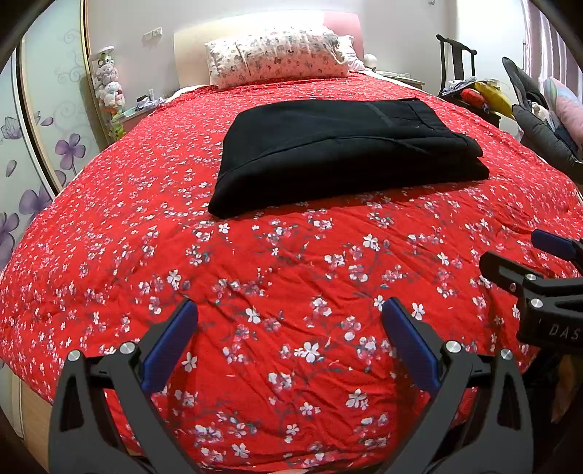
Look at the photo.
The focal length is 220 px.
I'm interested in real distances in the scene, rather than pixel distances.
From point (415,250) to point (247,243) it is 11.5 centimeters.
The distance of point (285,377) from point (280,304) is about 4.2 centimeters.
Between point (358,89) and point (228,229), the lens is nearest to point (228,229).
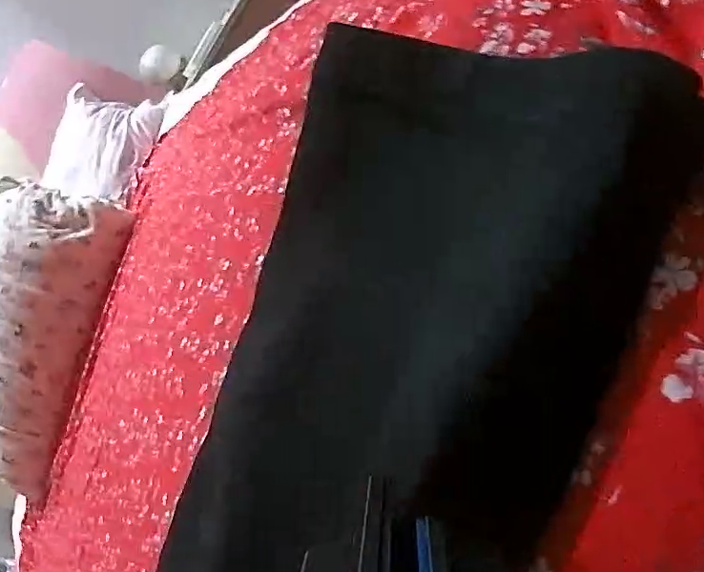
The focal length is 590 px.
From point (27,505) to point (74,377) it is 60.7 centimeters.
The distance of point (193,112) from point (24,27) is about 115.2 centimeters.
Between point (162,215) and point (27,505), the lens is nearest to point (162,215).
